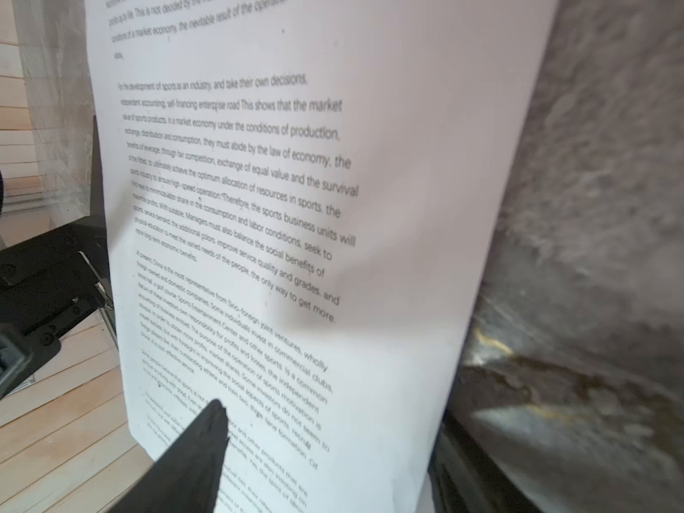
Operator: Report the depth value at the paper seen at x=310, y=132. Measure in centimetres. Round it.
Robot: 8 cm.
Operator: Aligning with the paper. Lateral correction? Vertical correction? Measure in centimetres. Round it.
Robot: Left by 0 cm and up by 8 cm.
